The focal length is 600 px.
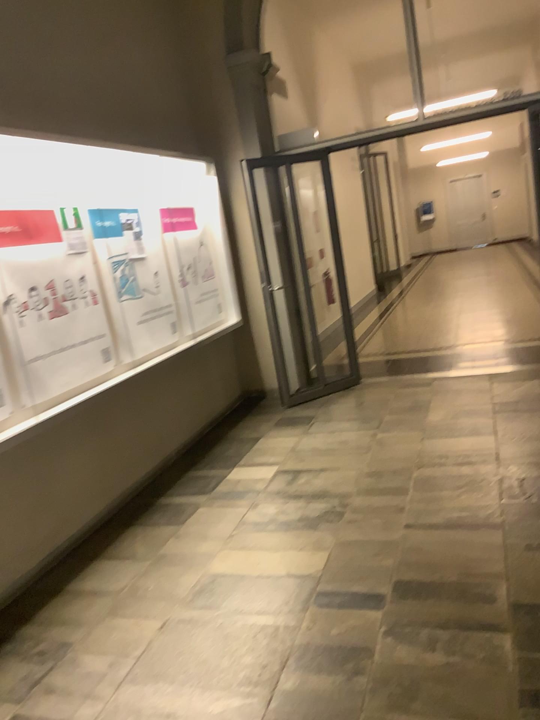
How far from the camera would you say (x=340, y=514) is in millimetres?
3137

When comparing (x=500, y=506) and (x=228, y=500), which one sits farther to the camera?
(x=228, y=500)

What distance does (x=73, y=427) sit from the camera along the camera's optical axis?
332 cm

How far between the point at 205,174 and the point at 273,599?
3.51 m

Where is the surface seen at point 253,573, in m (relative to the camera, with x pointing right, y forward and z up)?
(-0.07, 2.73, -1.01)

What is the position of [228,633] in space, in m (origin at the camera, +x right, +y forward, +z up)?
(-0.16, 2.34, -1.09)

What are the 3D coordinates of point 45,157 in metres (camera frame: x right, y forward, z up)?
(-1.19, 3.19, 1.03)

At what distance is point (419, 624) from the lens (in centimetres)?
219

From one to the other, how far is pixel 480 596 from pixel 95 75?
367 cm

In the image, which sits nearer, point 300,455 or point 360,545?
point 360,545

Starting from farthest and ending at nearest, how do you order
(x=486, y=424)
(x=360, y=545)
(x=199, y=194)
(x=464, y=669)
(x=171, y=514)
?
(x=199, y=194), (x=486, y=424), (x=171, y=514), (x=360, y=545), (x=464, y=669)

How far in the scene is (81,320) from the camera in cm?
343

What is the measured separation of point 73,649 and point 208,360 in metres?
2.64

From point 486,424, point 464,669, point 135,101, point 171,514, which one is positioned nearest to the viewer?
point 464,669

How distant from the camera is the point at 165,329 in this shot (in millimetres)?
4293

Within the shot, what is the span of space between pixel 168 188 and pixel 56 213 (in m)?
1.26

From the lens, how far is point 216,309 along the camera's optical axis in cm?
495

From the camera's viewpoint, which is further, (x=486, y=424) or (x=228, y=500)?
(x=486, y=424)

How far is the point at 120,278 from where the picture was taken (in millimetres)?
3824

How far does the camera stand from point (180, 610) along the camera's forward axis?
8.33 feet

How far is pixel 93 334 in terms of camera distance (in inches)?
139

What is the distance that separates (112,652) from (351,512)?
1357 mm

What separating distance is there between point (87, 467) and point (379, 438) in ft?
6.24
